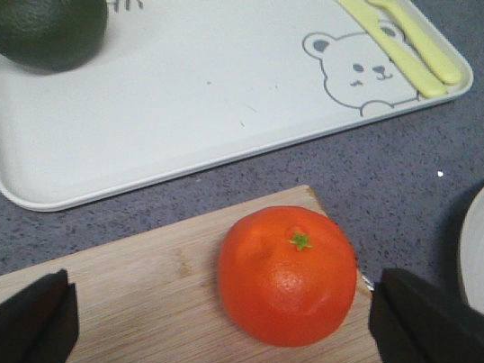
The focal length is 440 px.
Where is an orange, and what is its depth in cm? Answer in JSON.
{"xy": [287, 260], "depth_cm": 20.4}
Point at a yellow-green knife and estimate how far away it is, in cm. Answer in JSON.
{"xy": [413, 68], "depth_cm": 37.6}
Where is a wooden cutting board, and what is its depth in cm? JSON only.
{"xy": [158, 362], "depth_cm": 22.7}
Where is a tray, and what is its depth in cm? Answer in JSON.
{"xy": [197, 85], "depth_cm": 34.5}
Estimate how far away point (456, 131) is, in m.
0.356
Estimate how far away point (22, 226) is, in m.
0.271
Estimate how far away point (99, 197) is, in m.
0.275
